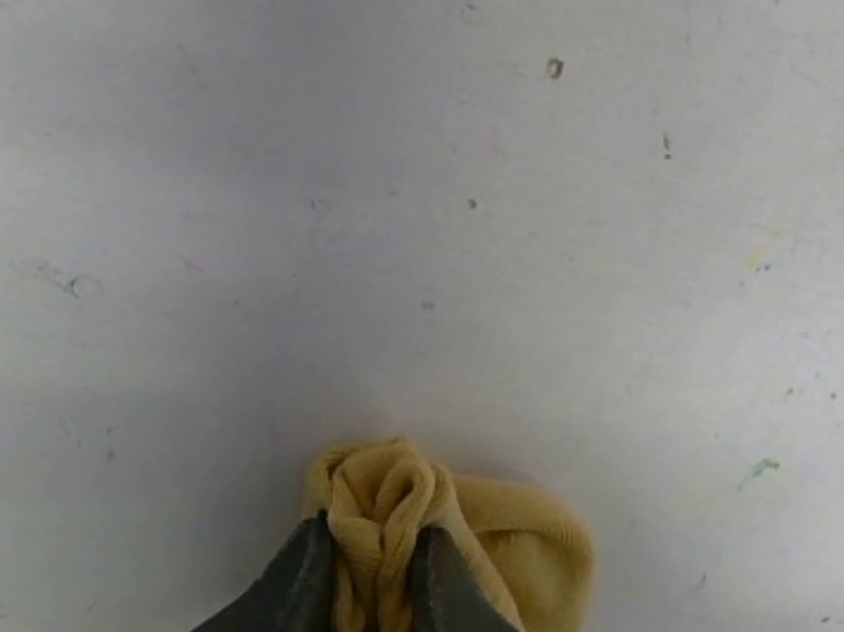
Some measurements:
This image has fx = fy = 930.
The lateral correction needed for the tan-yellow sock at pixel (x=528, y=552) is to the right.
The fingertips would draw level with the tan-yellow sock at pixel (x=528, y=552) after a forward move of 1.1 cm.
